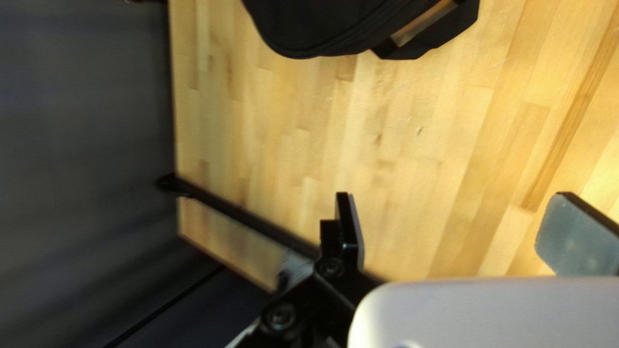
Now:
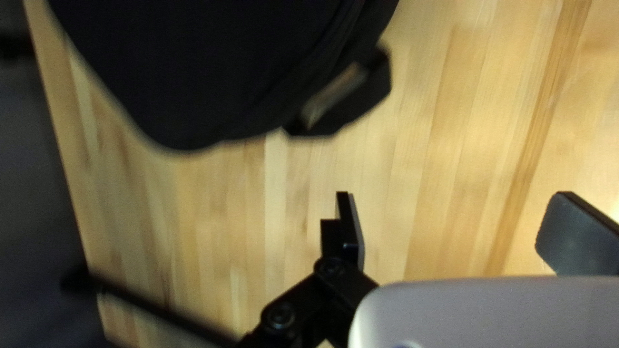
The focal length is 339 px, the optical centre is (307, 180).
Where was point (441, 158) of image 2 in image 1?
[511, 80]
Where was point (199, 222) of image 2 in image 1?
[284, 135]
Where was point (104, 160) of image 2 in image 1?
[210, 79]
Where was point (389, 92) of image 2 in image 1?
[475, 19]
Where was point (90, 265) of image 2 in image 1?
[180, 173]
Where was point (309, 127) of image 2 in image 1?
[399, 46]
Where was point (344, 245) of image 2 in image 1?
on the gripper
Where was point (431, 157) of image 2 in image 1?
[502, 79]
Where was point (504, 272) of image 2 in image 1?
[551, 184]
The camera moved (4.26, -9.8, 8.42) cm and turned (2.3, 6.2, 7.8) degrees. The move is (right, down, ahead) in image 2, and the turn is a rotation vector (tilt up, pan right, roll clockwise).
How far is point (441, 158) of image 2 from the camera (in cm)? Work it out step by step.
Match in image 1: (511, 80)
Lens distortion: small
With the camera's turn undone = (511, 80) rotated by (-2.3, -6.2, -7.8) degrees = (449, 77)
Shift in y = 77 - 158 = -81 px
Pixels from centre = 77 - 180 = -103 px
Depth = (focal length * move down - pixels from centre * move ahead) / shift = (339 * (-9.8) - (-103) * 8.42) / (-81) = (-3322.2 - (-867.26)) / (-81) = -2454.94 / (-81) = 30.3 cm
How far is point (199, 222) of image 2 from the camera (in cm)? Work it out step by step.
Match in image 1: (284, 135)
Lens distortion: small
With the camera's turn undone = (284, 135) rotated by (-2.3, -6.2, -7.8) degrees = (242, 154)
Shift in y = 154 - 222 = -68 px
Pixels from centre = 154 - 180 = -26 px
Depth = (focal length * move down - pixels from centre * move ahead) / shift = (339 * (-9.8) - (-26) * 8.42) / (-68) = (-3322.2 - (-218.92)) / (-68) = -3103.28 / (-68) = 45.6 cm
